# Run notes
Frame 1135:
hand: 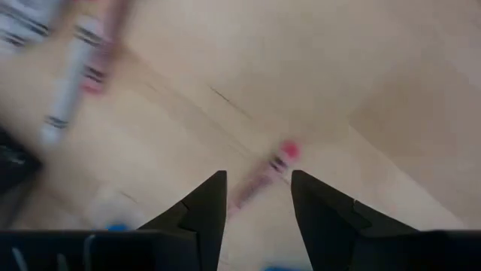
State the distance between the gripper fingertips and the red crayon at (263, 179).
Distance from the claw tips to the red crayon at (263, 179) is estimated at 3.2 centimetres.
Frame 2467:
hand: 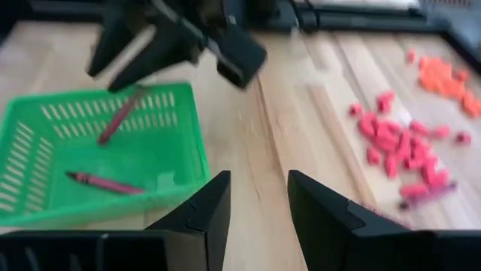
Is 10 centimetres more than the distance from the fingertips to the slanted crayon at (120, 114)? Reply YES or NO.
NO
